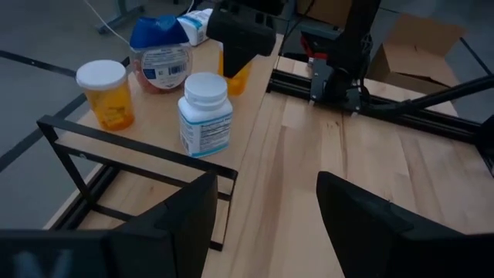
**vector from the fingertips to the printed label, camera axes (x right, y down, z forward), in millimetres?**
(-48, -26, 145)

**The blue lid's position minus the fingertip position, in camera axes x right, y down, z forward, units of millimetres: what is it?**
(-114, -144, 177)

